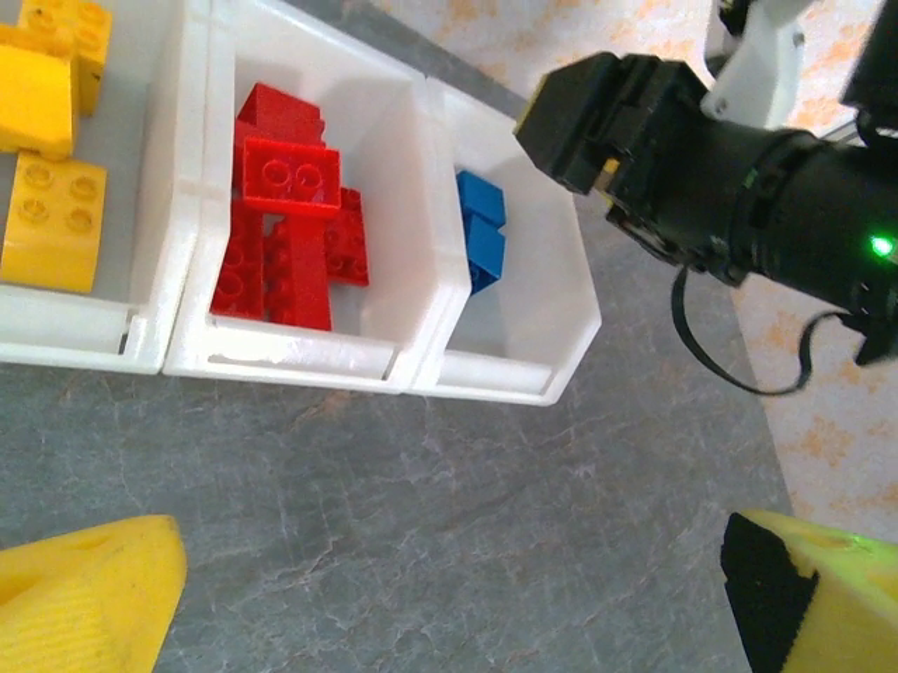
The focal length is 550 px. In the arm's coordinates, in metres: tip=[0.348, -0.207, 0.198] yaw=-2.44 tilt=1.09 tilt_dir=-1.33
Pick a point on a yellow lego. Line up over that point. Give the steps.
Yellow lego: pixel (54, 223)
Spot straight below the gripper: (159, 584)
Offset right in the image ≈ -0.075 m
Offset up in the image ≈ 0.131 m
Image right, in the arm's axes = (cos(yaw), sin(yaw)) = (cos(-2.44), sin(-2.44)) = (-0.764, -0.645)
Image up, in the arm's axes = (-sin(yaw), cos(yaw)) = (0.645, -0.764)
Move = offset right × image right + offset up × image up = -0.075 × (-0.764, -0.645) + 0.131 × (0.645, -0.764) = (0.142, -0.052) m
New position = tip + move = (0.348, -0.207) + (0.142, -0.052) = (0.490, -0.259) m
Distance to move = √(0.142² + (-0.052)²) = 0.151 m
Lined up to begin with (within 0.02 m)? 0.151 ≥ 0.02, so no
